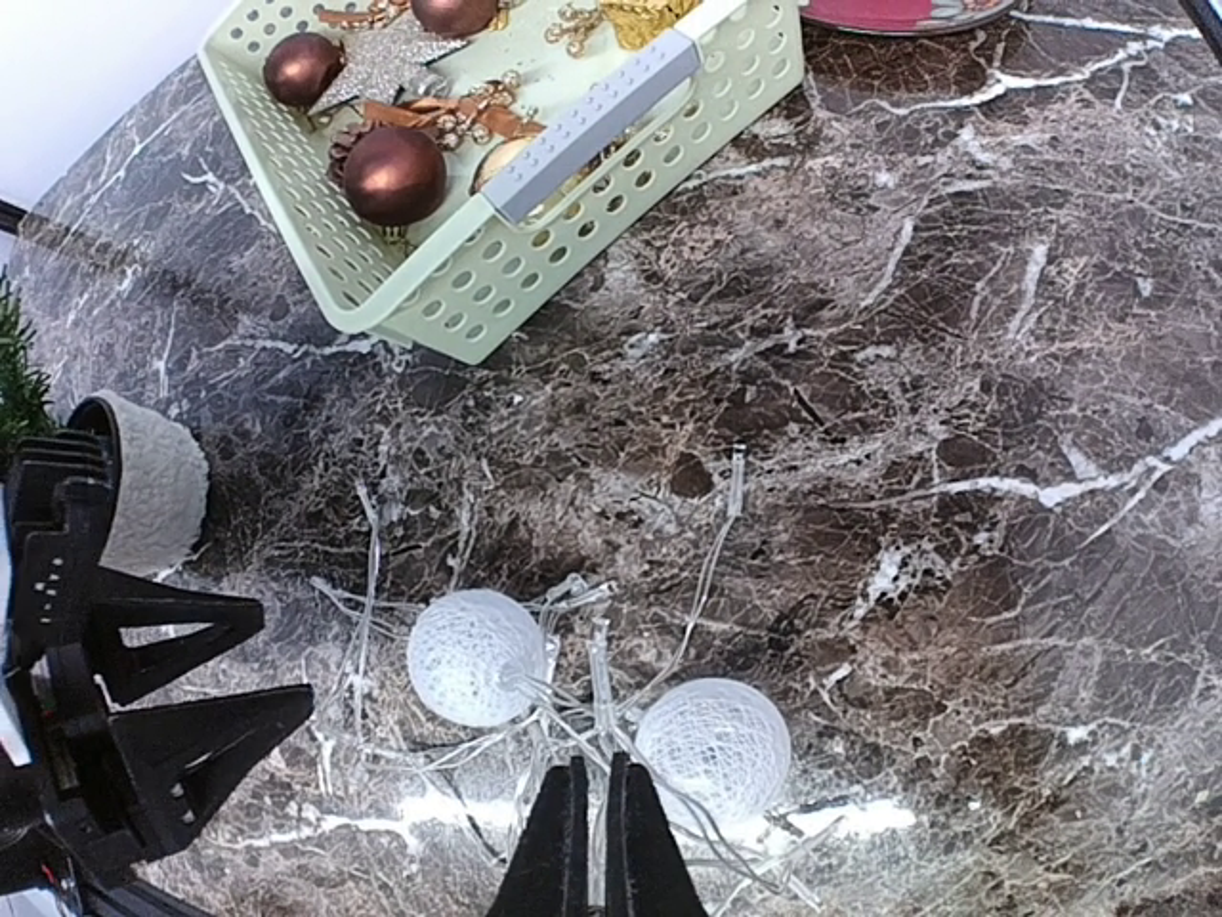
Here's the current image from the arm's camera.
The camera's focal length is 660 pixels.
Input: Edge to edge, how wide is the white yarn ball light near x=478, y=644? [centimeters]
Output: 4.8 cm
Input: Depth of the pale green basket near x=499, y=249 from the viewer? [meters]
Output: 0.215 m
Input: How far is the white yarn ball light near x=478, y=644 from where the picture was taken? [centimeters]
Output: 21.3 cm
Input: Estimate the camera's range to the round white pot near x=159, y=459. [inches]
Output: 11.7 in
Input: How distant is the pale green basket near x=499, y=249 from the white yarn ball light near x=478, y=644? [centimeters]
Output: 13.5 cm
